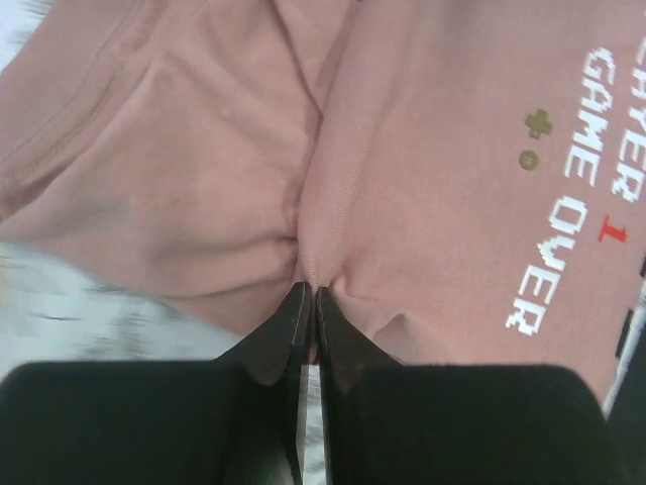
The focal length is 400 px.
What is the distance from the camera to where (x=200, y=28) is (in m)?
0.140

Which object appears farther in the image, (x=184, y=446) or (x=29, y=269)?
(x=29, y=269)

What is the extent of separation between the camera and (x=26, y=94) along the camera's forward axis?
0.414ft

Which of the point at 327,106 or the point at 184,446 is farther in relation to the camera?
the point at 327,106

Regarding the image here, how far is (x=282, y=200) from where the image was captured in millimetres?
153

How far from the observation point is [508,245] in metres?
0.170

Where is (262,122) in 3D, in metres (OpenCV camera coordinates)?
(-0.020, -0.046, 0.148)

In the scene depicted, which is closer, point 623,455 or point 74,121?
point 74,121

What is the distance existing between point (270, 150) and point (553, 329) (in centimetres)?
14.5

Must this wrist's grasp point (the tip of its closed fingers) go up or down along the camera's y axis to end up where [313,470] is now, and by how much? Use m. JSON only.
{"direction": "down", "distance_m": 0.083}

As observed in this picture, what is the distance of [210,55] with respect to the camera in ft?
0.465

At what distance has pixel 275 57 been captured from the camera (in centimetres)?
15.1

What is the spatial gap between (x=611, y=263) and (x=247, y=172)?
0.554 feet

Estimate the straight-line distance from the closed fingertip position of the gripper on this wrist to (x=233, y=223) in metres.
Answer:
0.039

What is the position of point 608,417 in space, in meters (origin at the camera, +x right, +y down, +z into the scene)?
(0.182, 0.106, 0.243)

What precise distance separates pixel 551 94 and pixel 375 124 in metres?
0.082

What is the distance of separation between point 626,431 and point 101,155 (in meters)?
0.331

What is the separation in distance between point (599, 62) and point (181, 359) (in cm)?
22.0

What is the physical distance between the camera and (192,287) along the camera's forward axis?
14.8 cm

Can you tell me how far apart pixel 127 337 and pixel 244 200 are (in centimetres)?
6.8

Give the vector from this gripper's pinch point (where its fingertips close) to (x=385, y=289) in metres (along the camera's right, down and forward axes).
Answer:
(0.029, -0.001, 0.010)

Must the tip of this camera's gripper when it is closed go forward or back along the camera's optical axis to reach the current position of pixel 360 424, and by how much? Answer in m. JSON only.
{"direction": "back", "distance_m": 0.117}

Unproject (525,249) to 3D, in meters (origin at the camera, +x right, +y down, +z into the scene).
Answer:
(0.092, 0.001, 0.172)

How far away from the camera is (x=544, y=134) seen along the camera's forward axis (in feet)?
0.564

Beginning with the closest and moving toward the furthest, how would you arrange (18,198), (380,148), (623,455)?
(18,198) < (380,148) < (623,455)

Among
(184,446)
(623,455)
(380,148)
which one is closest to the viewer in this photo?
(184,446)

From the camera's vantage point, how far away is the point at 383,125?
15.6cm
